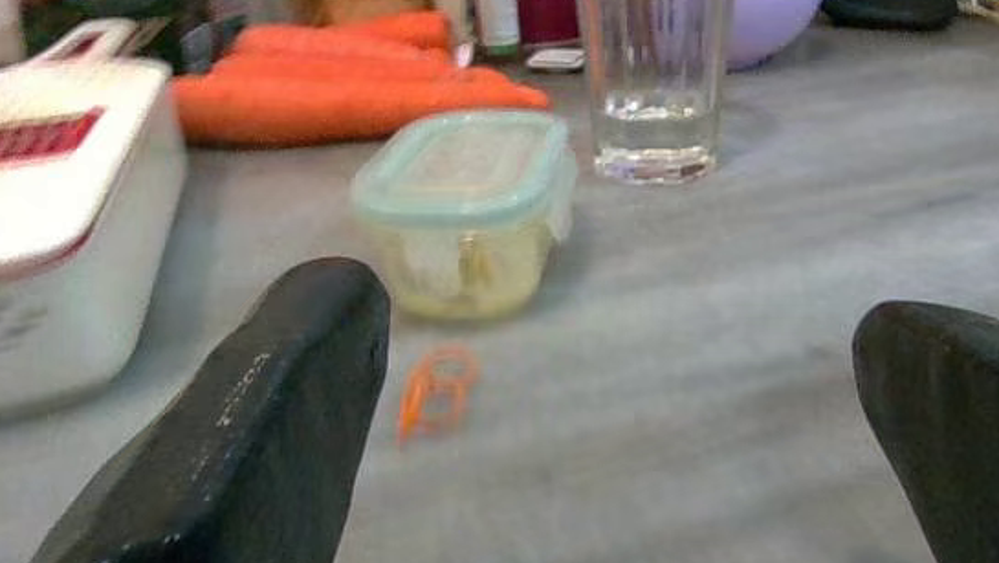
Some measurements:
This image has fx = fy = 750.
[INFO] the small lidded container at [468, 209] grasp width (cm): 7.0
